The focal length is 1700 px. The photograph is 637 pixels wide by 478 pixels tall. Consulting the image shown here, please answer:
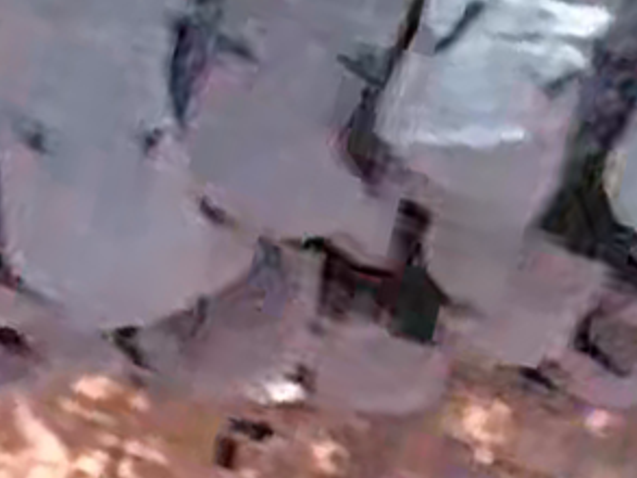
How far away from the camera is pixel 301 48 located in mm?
652

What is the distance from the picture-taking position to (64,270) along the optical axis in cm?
60.0

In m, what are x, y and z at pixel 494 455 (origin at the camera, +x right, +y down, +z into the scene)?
(0.076, 0.093, 0.735)

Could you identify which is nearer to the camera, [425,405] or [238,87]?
[238,87]

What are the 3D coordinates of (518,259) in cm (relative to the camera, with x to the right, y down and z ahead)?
(7.5, 0.8, 64.0)

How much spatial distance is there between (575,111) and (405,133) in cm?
7.5

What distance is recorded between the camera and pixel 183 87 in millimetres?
630

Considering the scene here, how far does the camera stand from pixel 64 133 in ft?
1.976

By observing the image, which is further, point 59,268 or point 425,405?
point 425,405

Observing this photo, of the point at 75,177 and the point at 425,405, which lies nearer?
the point at 75,177

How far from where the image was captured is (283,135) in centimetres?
63.8

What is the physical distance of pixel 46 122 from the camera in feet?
1.973

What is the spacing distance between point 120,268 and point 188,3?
0.362ft

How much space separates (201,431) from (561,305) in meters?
0.181

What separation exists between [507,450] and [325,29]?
20.4 cm

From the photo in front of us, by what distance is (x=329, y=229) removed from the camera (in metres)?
0.654

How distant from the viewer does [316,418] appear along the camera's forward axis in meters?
0.755

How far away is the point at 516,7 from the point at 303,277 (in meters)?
0.148

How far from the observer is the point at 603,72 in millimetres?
670

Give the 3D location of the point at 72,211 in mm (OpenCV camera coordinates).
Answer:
(-87, -10, 602)

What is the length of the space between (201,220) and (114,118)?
0.159 feet
